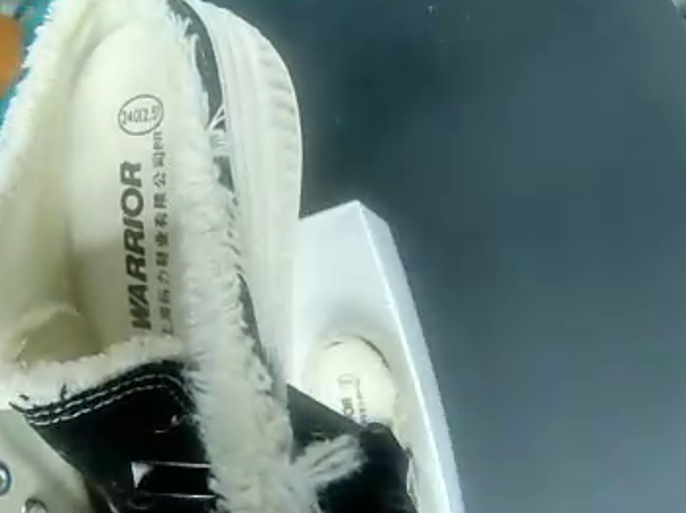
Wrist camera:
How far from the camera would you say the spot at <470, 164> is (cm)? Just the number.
31.8
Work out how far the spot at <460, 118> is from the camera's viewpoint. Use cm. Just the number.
31.8
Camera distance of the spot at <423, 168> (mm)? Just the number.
325
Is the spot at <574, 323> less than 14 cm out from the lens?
No.
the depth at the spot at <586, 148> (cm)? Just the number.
29.7
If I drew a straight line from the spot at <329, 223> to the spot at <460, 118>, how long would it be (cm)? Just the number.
13.9
